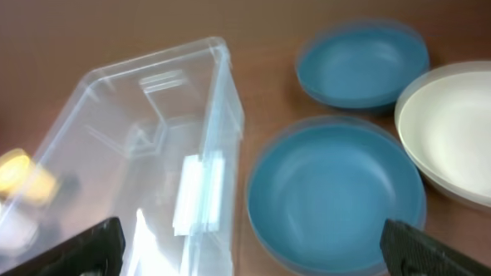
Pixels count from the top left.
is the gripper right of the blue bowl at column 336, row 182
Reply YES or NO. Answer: NO
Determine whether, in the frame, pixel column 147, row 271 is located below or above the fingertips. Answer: Below
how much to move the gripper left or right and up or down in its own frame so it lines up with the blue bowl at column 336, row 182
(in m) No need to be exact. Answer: Right by 0.10m and down by 0.14m
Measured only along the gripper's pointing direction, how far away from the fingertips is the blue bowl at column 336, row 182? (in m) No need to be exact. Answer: Approx. 0.23m
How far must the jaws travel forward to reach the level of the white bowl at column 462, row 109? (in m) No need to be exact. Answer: Approx. 0.28m
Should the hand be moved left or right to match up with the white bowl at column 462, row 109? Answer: Right
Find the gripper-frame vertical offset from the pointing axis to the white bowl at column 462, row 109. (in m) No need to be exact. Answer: Down by 0.05m
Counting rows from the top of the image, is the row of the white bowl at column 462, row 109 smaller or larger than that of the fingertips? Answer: Smaller
